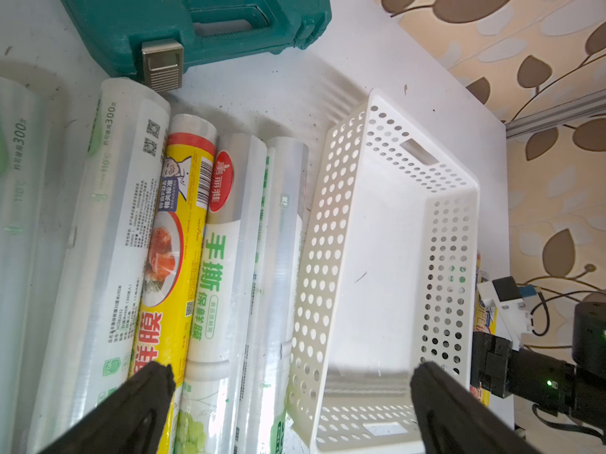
If the gripper sweeps from the far left of the camera view to the far right, does it pass the outermost silvery roll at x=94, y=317 before or after passing its current position?
Answer:
before
If the gripper's shell got scuffed by the outermost silvery roll, which side, left or right in the camera's view, would the scuff least likely be on?
Answer:
right
